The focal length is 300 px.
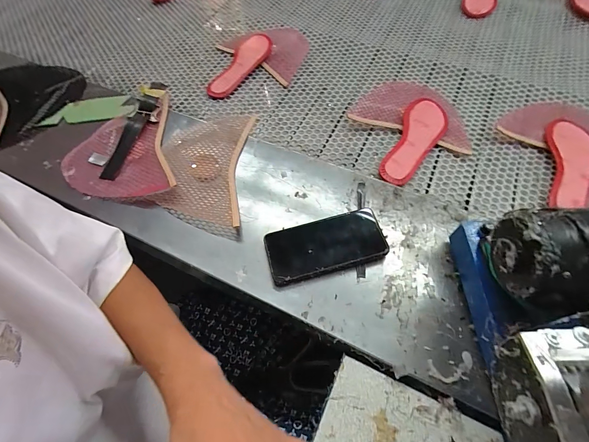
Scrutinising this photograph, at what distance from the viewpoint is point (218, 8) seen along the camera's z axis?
2.670ft

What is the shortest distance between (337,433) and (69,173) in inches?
21.91

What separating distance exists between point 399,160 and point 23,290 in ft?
1.675

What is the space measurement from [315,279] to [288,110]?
14.53 inches

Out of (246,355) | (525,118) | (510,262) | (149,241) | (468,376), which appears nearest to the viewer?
(510,262)

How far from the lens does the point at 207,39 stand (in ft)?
2.433

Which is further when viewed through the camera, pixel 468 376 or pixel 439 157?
pixel 439 157

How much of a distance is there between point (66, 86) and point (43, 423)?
2.090 feet

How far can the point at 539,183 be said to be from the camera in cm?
50.6

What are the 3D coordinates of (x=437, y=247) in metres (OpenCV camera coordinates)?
(0.205, 0.039, 0.429)

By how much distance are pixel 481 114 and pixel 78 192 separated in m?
0.753

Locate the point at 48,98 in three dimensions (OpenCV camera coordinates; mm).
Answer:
(-494, -245, 602)

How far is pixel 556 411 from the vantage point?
0.542ft

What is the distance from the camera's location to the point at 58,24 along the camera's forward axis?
2.500 feet

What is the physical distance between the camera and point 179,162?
20.40 inches

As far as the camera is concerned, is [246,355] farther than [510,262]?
Yes

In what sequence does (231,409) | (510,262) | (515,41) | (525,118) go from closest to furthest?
(231,409) → (510,262) → (525,118) → (515,41)

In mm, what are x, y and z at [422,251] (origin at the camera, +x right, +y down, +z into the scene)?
(182, 44, 427)

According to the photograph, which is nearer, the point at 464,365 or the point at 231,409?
the point at 231,409

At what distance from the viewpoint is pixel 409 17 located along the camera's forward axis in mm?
773

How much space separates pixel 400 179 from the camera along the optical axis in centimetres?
51.2

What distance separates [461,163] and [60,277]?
1.926 feet

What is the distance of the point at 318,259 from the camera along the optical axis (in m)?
0.415
